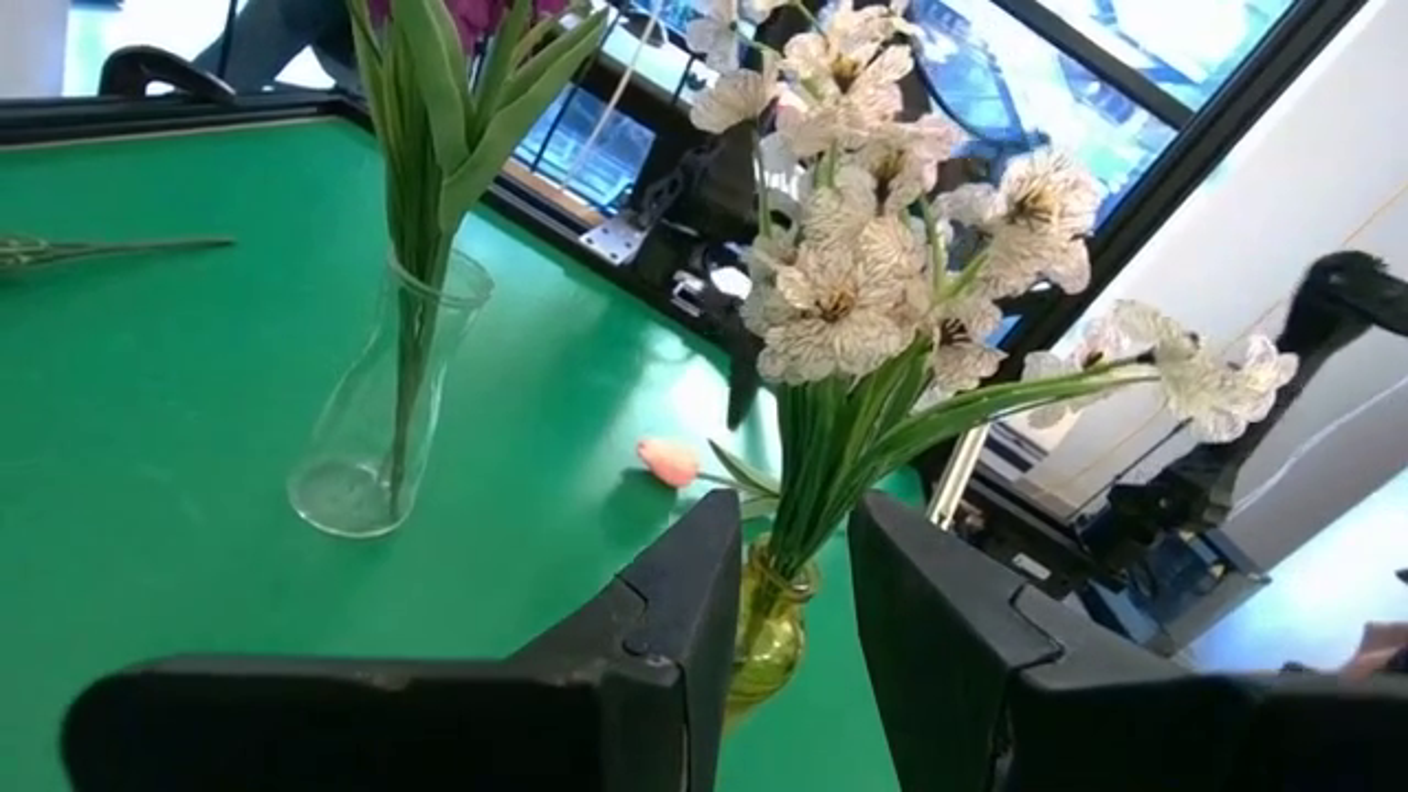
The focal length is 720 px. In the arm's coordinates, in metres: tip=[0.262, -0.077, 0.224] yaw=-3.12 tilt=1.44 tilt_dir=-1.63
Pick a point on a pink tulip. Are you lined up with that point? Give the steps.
Pink tulip: at (665, 460)
Spot straight below the gripper: below the image
Gap right in the image ≈ 0.081 m
Gap up in the image ≈ 0.361 m
Image right, in the arm's axes = (cos(yaw), sin(yaw)) = (cos(-3.12), sin(-3.12)) = (-1.000, -0.022)
Image up, in the arm's axes = (-sin(yaw), cos(yaw)) = (0.022, -1.000)
Move = gap right × image right + gap up × image up = 0.081 × (-1.000, -0.022) + 0.361 × (0.022, -1.000) = (-0.073, -0.363) m
Target = tip + move = (0.262, -0.077) + (-0.073, -0.363) = (0.189, -0.440) m
Length of the move = √((-0.073)² + (-0.363)²) = 0.370 m
Lined up (within 0.02 m)? 0.370 ≥ 0.02, so no
